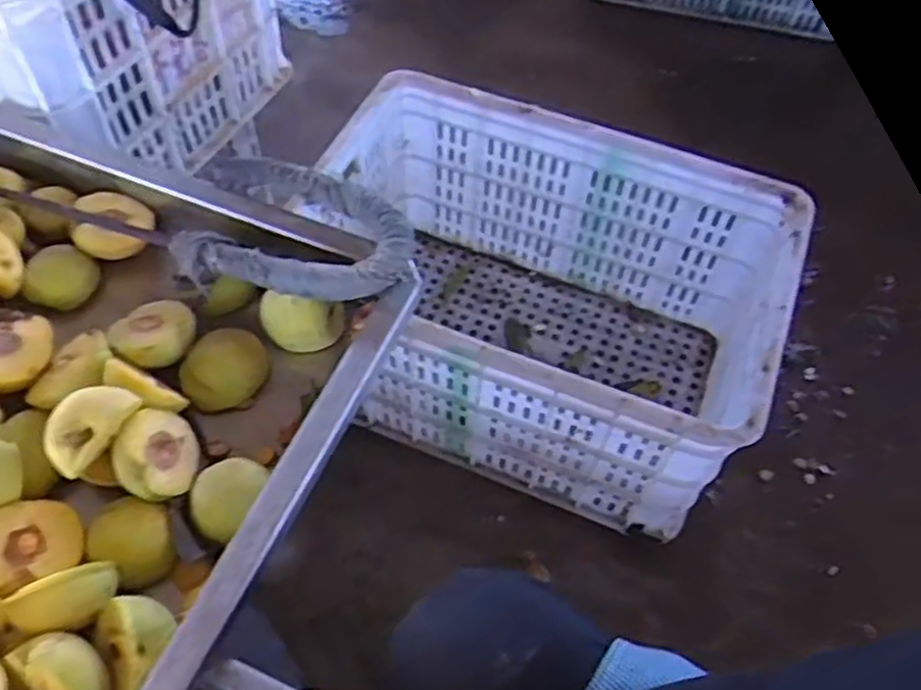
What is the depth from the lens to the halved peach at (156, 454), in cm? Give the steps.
Opposite edges: (156, 409), (156, 501)
True span across the line of sight ≈ 5.9 cm
Span in the image = 501 − 409 = 92 px
Focal length ≈ 780 px
Distance from the camera = focal length × true span / span in the image = 780 × 5.9 / 92 = 50.0 cm
